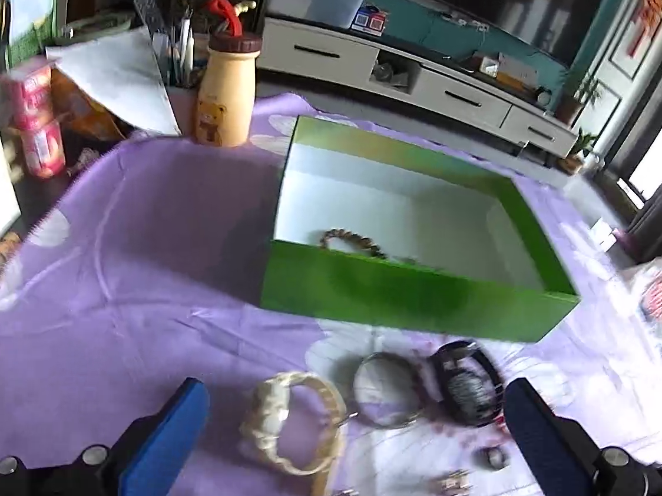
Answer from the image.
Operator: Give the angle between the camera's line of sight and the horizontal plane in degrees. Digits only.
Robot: 41
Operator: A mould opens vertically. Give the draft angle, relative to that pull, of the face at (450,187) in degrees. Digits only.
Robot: 2
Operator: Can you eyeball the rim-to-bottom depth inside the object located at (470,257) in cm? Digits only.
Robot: 6.9
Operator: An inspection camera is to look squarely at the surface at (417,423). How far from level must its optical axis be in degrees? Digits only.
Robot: 90
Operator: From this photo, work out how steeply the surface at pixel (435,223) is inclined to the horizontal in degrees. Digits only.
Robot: 1
